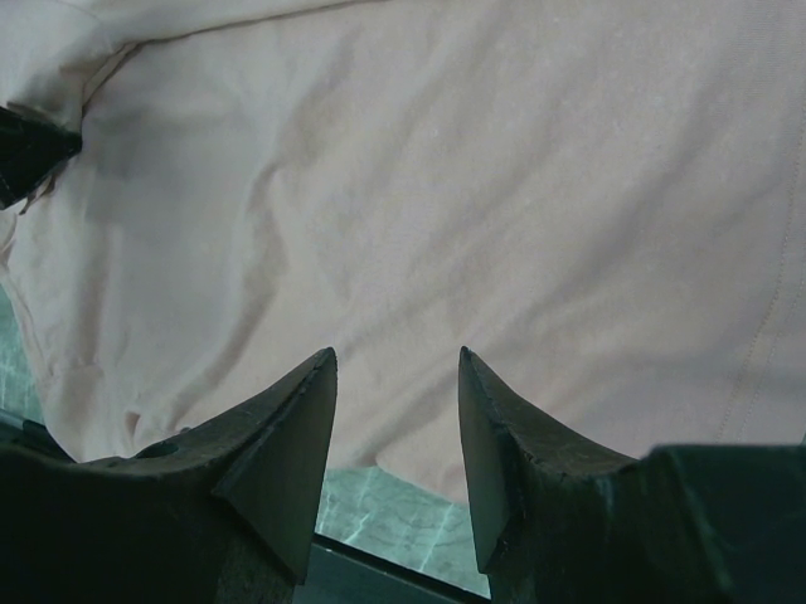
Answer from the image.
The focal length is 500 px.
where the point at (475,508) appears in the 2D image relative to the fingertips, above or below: Below
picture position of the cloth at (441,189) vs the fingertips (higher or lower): Higher
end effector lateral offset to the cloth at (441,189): Right 1.8 cm
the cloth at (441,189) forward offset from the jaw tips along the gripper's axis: 11.5 cm
